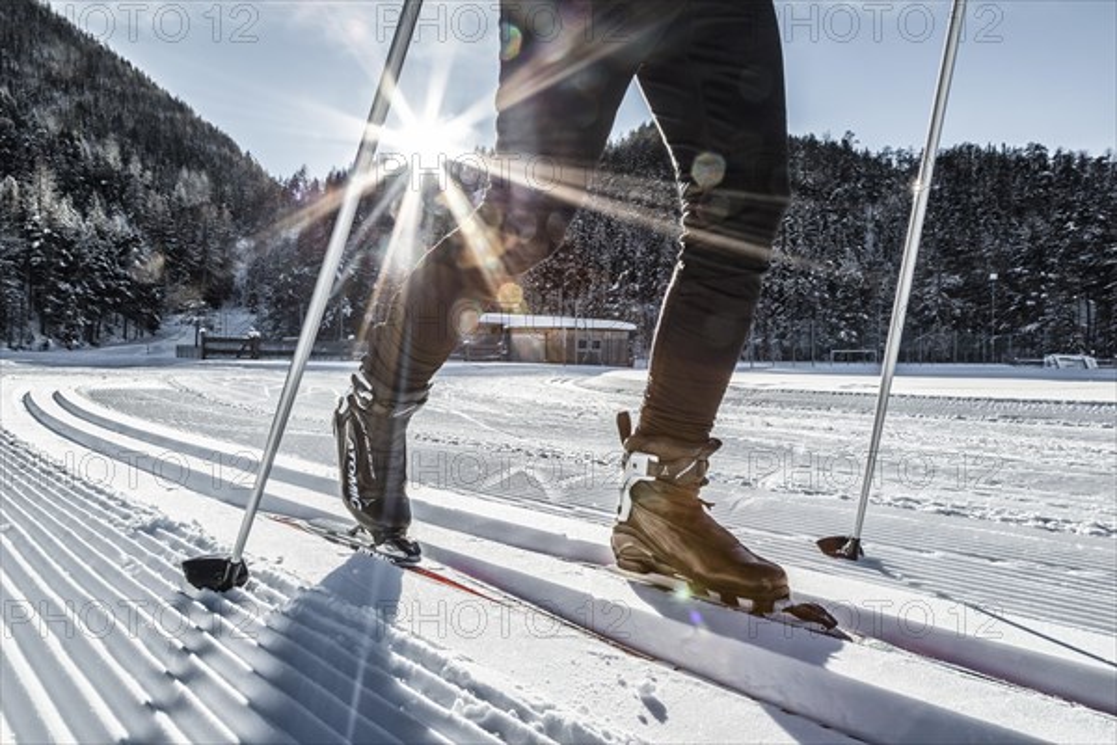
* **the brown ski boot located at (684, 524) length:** 29.5 centimeters
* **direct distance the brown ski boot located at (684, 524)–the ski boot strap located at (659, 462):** 8.3 centimeters
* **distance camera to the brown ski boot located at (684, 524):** 109.2 centimeters
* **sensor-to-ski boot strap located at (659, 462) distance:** 110.1 centimeters
